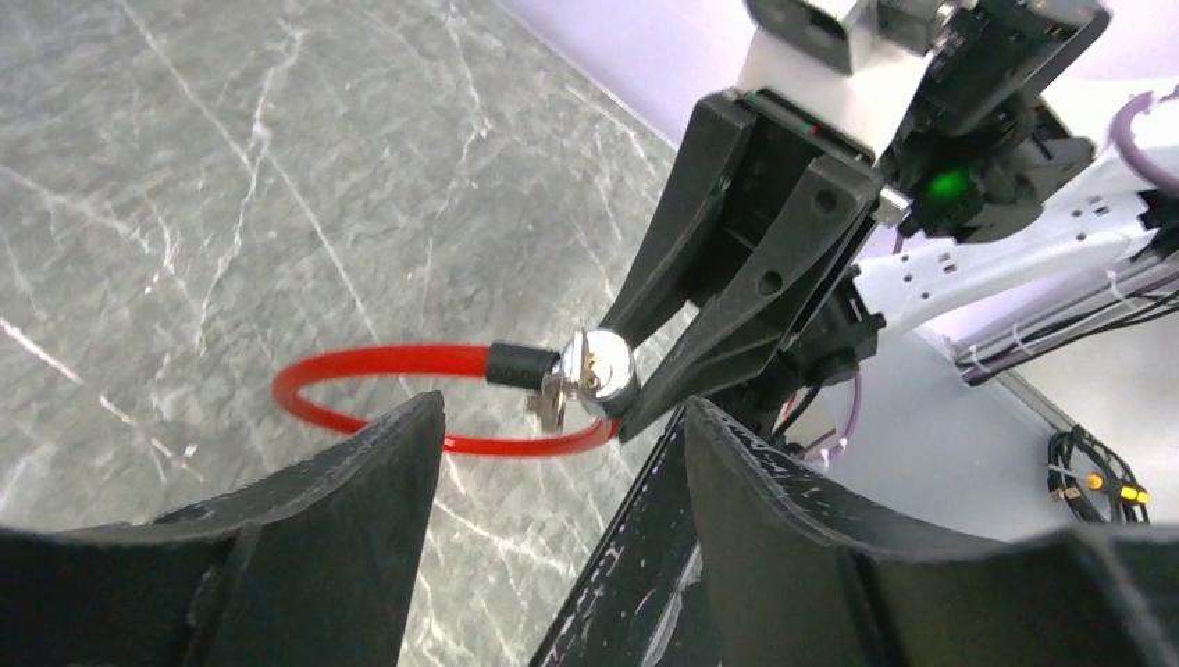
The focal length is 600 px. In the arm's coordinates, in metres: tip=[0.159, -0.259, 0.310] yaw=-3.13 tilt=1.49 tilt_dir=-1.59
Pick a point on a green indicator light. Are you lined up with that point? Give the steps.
Green indicator light: pixel (950, 182)
Spot straight below the gripper: (385, 606)
Error right in the picture ≈ 0.189 m
Error up in the picture ≈ 0.156 m
Picture right, in the arm's axes = (cos(yaw), sin(yaw)) = (cos(-3.13), sin(-3.13)) = (-1.000, -0.012)
Picture up, in the arm's axes = (-sin(yaw), cos(yaw)) = (0.012, -1.000)
Move = error right × picture right + error up × picture up = 0.189 × (-1.000, -0.012) + 0.156 × (0.012, -1.000) = (-0.187, -0.158) m
Target = tip + move = (0.159, -0.259) + (-0.187, -0.158) = (-0.028, -0.417) m
Length of the move = √((-0.187)² + (-0.158)²) = 0.245 m
Lined up (within 0.02 m)? 0.245 ≥ 0.02, so no
